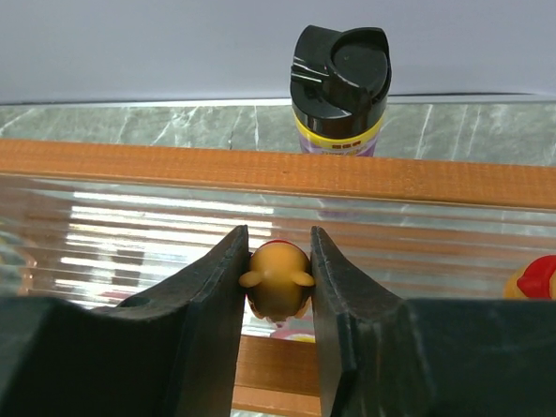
you're the gripper. is the orange toy less than 8 cm from your fingertips? (yes/no)
Yes
